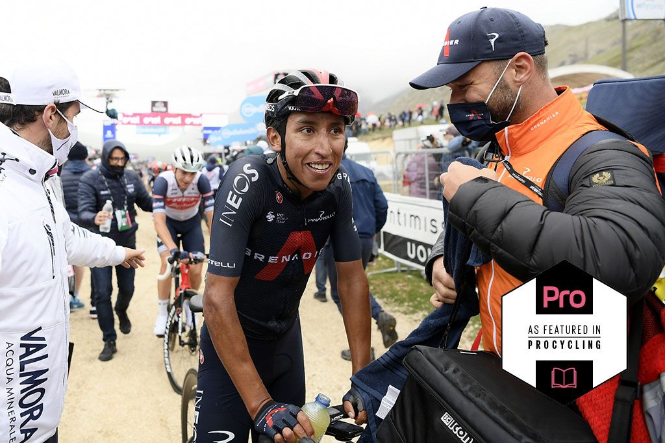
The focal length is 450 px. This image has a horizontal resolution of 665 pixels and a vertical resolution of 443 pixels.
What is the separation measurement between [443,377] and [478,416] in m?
0.16

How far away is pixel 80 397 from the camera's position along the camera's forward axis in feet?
16.3

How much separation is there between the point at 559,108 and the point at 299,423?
59.8 inches

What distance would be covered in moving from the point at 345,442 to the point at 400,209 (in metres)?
6.43

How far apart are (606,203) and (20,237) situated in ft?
7.42

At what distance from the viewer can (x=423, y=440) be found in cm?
135

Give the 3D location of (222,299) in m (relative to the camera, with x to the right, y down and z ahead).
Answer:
(-0.50, 0.35, 2.02)

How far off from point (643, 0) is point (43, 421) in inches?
930

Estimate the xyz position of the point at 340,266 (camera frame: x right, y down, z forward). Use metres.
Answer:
(0.05, 0.26, 2.54)

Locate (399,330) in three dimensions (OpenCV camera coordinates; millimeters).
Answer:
(925, 1512, 6238)

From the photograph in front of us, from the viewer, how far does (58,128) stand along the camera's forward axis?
99.2 inches

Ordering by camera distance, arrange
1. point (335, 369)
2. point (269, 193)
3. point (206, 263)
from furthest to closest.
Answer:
point (206, 263)
point (335, 369)
point (269, 193)

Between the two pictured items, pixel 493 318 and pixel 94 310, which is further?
pixel 94 310

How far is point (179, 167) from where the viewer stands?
5992 millimetres

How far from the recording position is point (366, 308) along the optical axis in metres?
2.50

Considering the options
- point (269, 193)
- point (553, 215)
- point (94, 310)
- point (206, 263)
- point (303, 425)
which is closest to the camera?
point (553, 215)

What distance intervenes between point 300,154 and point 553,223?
1248 millimetres

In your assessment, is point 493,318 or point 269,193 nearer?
point 493,318

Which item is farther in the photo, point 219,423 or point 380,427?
point 219,423

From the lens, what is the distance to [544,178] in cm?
136

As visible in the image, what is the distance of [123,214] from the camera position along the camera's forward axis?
247 inches

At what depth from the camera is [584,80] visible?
12508mm

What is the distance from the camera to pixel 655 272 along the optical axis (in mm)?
1021
